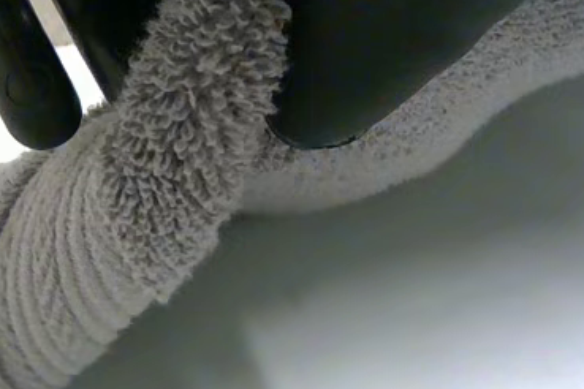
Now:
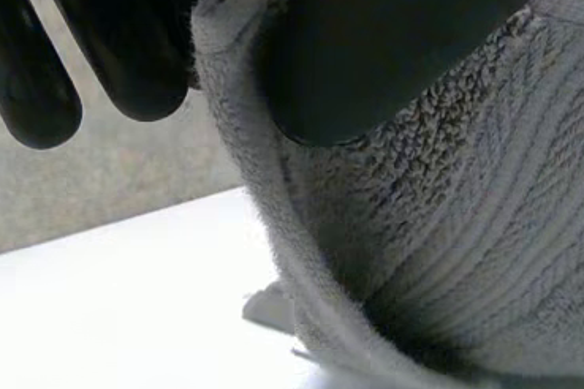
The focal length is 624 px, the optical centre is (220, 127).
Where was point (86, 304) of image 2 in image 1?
out of view
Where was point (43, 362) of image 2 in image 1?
out of view
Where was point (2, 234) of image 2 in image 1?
out of view
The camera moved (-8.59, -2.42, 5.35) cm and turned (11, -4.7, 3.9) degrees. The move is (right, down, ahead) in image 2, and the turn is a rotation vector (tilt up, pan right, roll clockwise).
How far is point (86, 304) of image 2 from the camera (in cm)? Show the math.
Same point in image 1: out of view, so can't triangulate
Estimated depth: about 47.4 cm
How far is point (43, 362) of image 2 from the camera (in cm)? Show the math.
Same point in image 1: out of view, so can't triangulate
Estimated depth: about 40.4 cm
